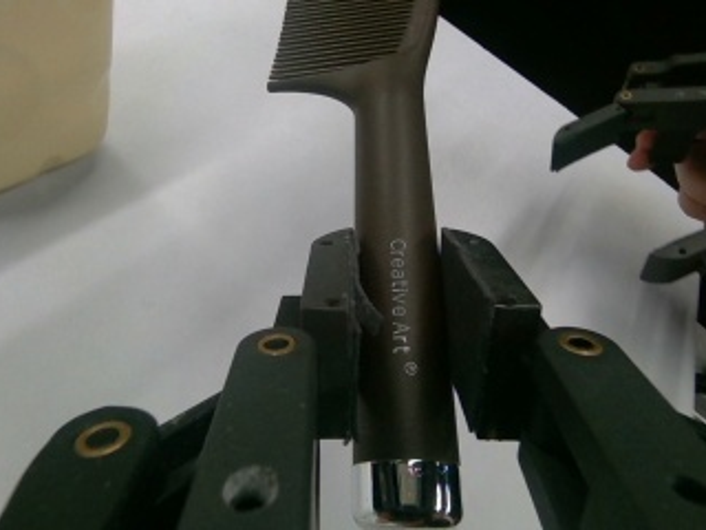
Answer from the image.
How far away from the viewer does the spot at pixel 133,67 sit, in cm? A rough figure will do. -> Approx. 25 cm
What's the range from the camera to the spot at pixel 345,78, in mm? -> Approx. 127 mm
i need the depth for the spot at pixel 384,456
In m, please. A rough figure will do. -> Approx. 0.08 m
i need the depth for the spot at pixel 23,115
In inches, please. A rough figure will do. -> Approx. 6 in
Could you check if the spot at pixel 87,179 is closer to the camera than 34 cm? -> Yes
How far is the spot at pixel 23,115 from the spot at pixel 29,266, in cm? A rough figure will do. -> Approx. 5 cm
